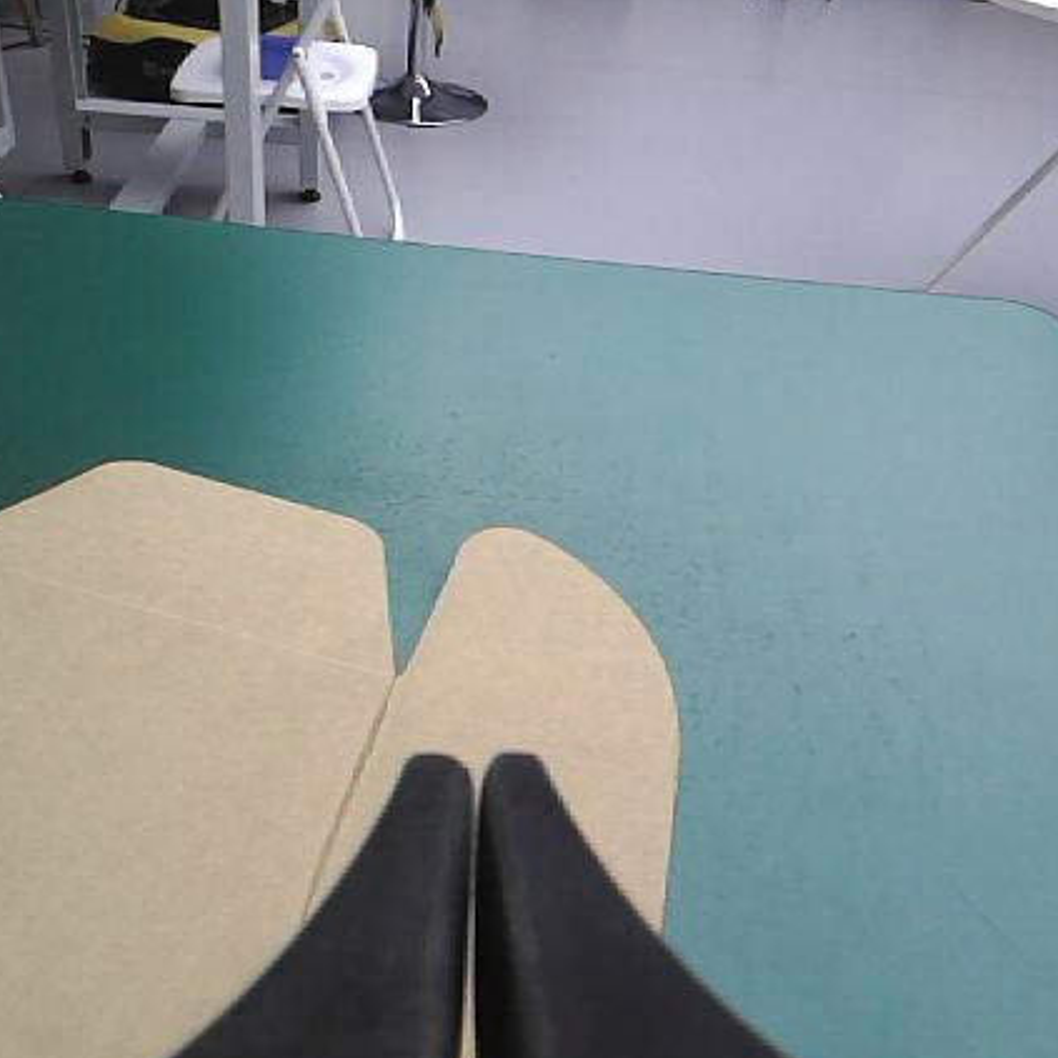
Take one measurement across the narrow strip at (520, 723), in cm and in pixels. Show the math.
Physical span ~ 10.0 cm
Edge pixels: (386, 712), (675, 736)
Apparent span = sqrt((675 - 386)**2 + (736 - 712)**2) = 290 px
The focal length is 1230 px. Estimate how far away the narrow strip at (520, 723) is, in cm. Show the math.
Distance = focal length * physical span / apparent span = 1230 * 10.0 / 290 = 42.4 cm
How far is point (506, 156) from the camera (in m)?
3.064
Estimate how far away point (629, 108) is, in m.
3.468
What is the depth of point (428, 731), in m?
0.416
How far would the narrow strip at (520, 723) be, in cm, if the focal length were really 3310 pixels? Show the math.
Distance = focal length * physical span / apparent span = 3310 * 10.0 / 290 = 114.1 cm
